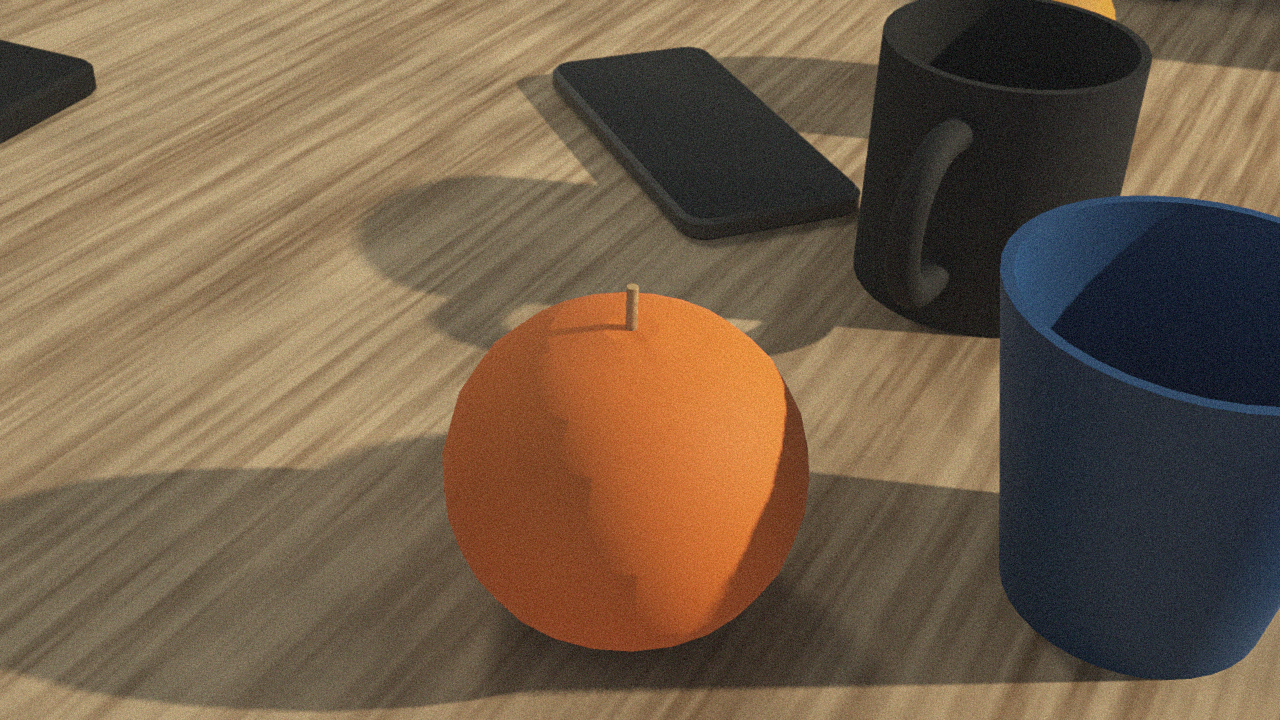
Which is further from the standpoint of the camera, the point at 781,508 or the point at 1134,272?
the point at 1134,272

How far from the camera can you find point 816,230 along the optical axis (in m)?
0.516

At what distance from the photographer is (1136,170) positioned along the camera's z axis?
56.3 cm

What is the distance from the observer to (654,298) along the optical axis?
336mm

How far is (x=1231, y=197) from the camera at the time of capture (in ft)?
1.795

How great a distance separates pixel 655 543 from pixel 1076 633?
108 mm

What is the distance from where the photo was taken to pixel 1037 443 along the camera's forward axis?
0.326 m

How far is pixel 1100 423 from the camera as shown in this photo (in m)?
0.306

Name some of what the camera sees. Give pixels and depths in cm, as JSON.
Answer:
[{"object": "cup", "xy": [1131, 461], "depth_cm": 30.6}, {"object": "phone", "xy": [703, 143], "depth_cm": 55.0}]

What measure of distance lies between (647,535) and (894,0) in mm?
461

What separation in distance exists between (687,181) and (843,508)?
0.169 m

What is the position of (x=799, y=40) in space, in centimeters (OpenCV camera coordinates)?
(6.9, -13.8, 65.7)

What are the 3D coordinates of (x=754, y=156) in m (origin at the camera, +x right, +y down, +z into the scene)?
(0.041, -0.073, 0.543)

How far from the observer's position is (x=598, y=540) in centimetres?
30.3

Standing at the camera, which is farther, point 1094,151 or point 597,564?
point 1094,151

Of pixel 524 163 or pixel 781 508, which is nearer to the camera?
pixel 781 508

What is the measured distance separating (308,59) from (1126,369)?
37.5cm

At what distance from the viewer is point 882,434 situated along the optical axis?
1.379ft
